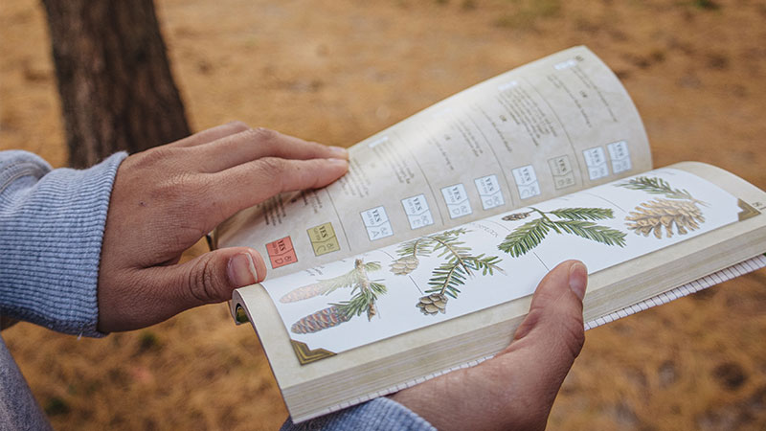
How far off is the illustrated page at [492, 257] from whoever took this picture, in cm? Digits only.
30.4
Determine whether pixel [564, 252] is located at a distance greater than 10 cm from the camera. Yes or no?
yes
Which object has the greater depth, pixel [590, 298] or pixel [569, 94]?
pixel [569, 94]
